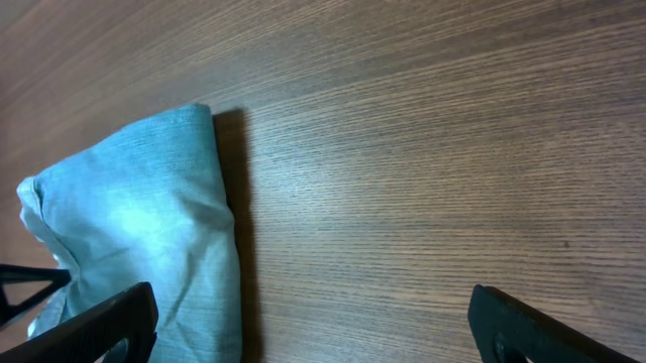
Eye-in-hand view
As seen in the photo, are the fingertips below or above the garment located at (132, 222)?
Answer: In the photo, the fingertips are below the garment located at (132, 222).
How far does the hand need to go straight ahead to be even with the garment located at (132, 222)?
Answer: About 6.8 in along the axis.
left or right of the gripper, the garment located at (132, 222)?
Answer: Confirmed: left.
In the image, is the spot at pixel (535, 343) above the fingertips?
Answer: No.
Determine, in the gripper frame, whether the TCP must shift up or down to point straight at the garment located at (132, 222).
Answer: It's down.
